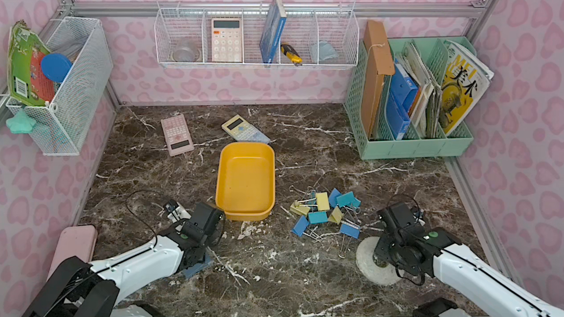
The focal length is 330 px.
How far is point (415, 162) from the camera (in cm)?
106.3
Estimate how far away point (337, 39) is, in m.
1.037
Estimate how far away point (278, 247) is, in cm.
88.9
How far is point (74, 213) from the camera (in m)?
1.009
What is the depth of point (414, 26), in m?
1.043
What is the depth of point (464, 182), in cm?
105.4
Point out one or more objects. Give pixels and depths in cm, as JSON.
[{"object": "white mesh side basket", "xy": [86, 42], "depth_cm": 83.7}, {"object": "brown folder", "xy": [377, 62], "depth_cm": 85.5}, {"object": "yellow black small toy", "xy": [287, 49], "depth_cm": 98.0}, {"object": "white orange calculator", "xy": [226, 42], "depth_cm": 96.3}, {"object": "blue cup in basket", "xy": [322, 51], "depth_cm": 103.4}, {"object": "clear cup in basket", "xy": [181, 54], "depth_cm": 98.0}]
